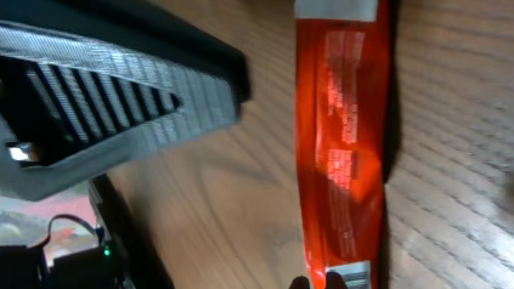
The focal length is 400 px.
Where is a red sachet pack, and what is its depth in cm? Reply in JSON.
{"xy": [342, 12], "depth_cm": 11.0}
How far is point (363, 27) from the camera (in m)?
0.112
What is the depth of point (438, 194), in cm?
12.0
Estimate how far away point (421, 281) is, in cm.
13.1
